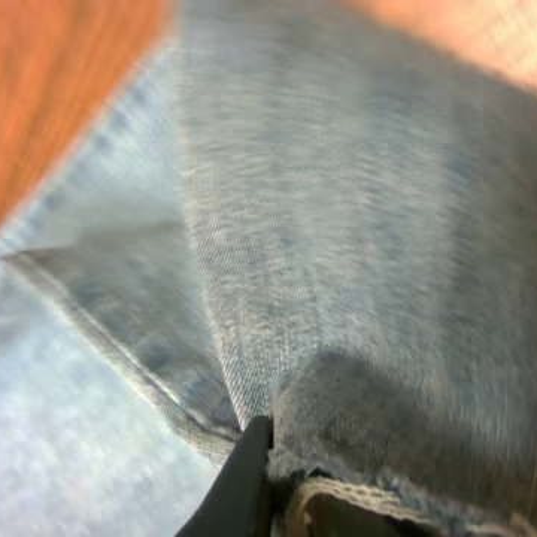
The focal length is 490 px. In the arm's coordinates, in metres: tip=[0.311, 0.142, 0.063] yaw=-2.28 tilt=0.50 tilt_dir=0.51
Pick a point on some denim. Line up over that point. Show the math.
Denim: pixel (343, 245)
Going straight down, the gripper lands at: (387, 327)
Offset right in the image ≈ -0.017 m
Offset up in the image ≈ 0.024 m
Image right, in the arm's axes = (cos(yaw), sin(yaw)) = (cos(-2.28), sin(-2.28)) = (-0.651, -0.759)
Image up, in the arm's axes = (-sin(yaw), cos(yaw)) = (0.759, -0.651)
Move = offset right · image right + offset up · image up = -0.017 · (-0.651, -0.759) + 0.024 · (0.759, -0.651) = (0.029, -0.003) m
Target = tip + move = (0.311, 0.142) + (0.029, -0.003) = (0.340, 0.139) m
Length of the move = √(0.029² + (-0.003)²) = 0.029 m
Already lined up (within 0.02 m)? 0.029 ≥ 0.02, so no
